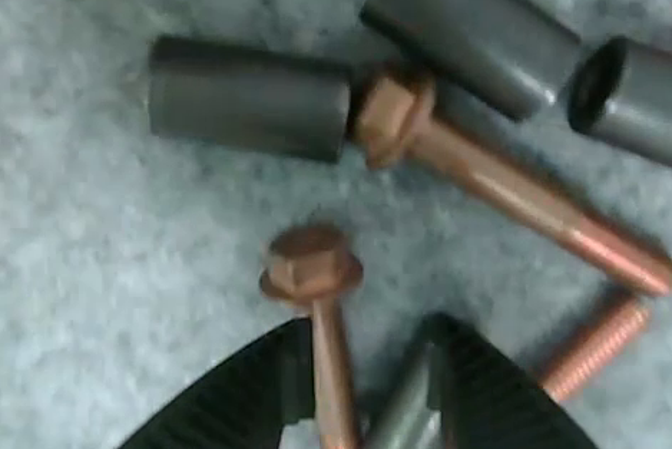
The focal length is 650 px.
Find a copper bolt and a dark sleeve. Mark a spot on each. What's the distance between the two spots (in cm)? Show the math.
Copper bolt: pixel (330, 385), depth ~ 13.8 cm
Dark sleeve: pixel (251, 101), depth ~ 11.0 cm
Gap across the image ~ 5.6 cm
Depth gap = 13.8 - 11.0 = 2.8 cm
Straight-line distance = sqrt(gap across the image**2 + depth gap**2) = sqrt(5.6**2 + 2.8**2) = 6.3 cm
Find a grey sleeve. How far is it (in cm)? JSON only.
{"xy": [399, 436], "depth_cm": 13.6}
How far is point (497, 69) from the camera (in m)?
0.108
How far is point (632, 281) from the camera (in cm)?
13.3
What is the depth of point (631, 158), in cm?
12.9
